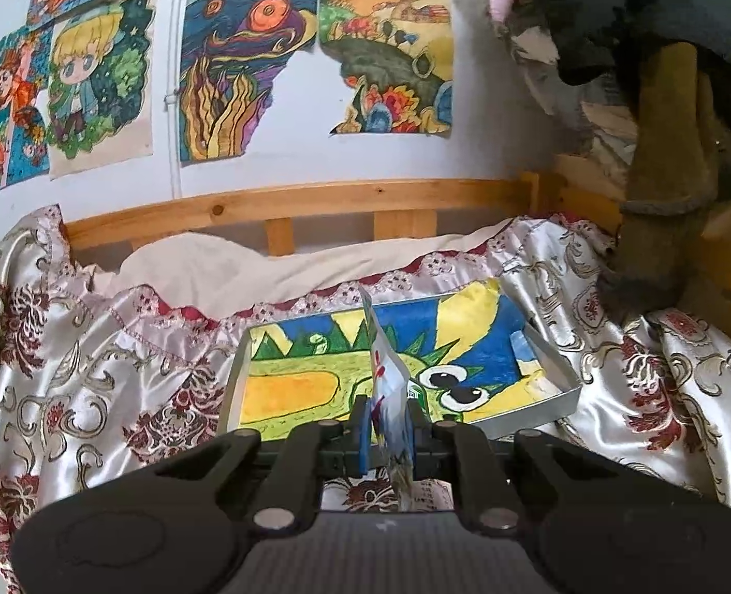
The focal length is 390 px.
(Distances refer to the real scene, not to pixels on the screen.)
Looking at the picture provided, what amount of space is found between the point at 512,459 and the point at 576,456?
0.017m

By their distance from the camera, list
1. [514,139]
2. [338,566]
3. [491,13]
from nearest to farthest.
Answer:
1. [338,566]
2. [491,13]
3. [514,139]

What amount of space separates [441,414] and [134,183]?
2.204ft

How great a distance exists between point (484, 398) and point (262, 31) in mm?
703

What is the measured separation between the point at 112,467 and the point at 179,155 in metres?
0.551

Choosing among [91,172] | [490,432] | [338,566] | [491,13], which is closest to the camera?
[338,566]

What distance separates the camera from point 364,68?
2.061ft

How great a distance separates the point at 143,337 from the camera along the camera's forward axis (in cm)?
48.0

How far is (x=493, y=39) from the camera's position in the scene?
628mm

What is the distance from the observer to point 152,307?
20.35 inches

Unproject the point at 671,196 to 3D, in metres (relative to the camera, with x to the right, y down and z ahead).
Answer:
(0.329, -0.115, 0.309)

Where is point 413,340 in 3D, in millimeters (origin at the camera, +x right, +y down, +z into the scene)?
(63, 57, 501)

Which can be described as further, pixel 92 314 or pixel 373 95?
pixel 373 95

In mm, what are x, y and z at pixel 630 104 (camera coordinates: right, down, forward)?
(350, -267, 378)

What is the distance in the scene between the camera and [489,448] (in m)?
0.082

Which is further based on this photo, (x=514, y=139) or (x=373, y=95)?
(x=514, y=139)

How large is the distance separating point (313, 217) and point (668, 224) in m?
0.546

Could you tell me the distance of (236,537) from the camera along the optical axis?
0.051 metres

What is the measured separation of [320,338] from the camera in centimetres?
51.6

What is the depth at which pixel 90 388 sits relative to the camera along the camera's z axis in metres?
0.347

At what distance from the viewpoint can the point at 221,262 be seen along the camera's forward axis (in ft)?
1.986

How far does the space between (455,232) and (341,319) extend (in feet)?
1.024
